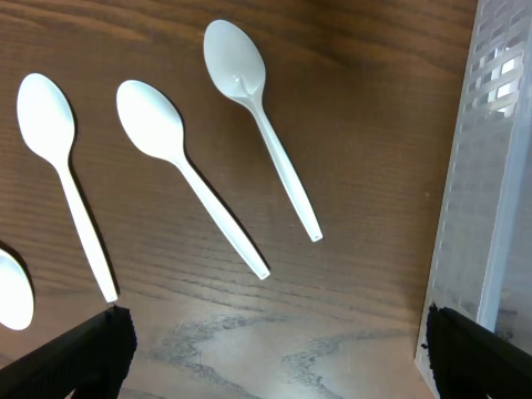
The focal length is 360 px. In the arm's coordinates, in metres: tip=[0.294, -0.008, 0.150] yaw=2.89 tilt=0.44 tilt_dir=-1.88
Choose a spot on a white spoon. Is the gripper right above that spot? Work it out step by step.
White spoon: at (149, 116)
Where the gripper would land: (268, 244)
Offset right in the picture ≈ -0.084 m
Offset up in the picture ≈ 0.088 m
Picture right, in the arm's axes = (cos(yaw), sin(yaw)) = (cos(2.89), sin(2.89)) = (-0.969, 0.249)
Picture up, in the arm's axes = (-sin(yaw), cos(yaw)) = (-0.249, -0.969)
Move = offset right × picture right + offset up × picture up = -0.084 × (-0.969, 0.249) + 0.088 × (-0.249, -0.969) = (0.059, -0.106) m
Goal = tip + move = (0.294, -0.008) + (0.059, -0.106) = (0.353, -0.114) m
Distance to move = √(0.059² + (-0.106)²) = 0.121 m
Lined up (within 0.02 m)? 0.121 ≥ 0.02, so no
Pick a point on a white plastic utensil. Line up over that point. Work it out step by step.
White plastic utensil: at (45, 120)
Where the gripper would land: (268, 244)
Offset right in the picture ≈ -0.156 m
Offset up in the picture ≈ 0.085 m
Picture right, in the arm's axes = (cos(yaw), sin(yaw)) = (cos(2.89), sin(2.89)) = (-0.969, 0.249)
Picture up, in the arm's axes = (-sin(yaw), cos(yaw)) = (-0.249, -0.969)
Move = offset right × picture right + offset up × picture up = -0.156 × (-0.969, 0.249) + 0.085 × (-0.249, -0.969) = (0.130, -0.121) m
Goal = tip + move = (0.294, -0.008) + (0.130, -0.121) = (0.424, -0.129) m
Distance to move = √(0.130² + (-0.121)²) = 0.178 m
Lined up already (within 0.02 m)? 0.178 ≥ 0.02, so no
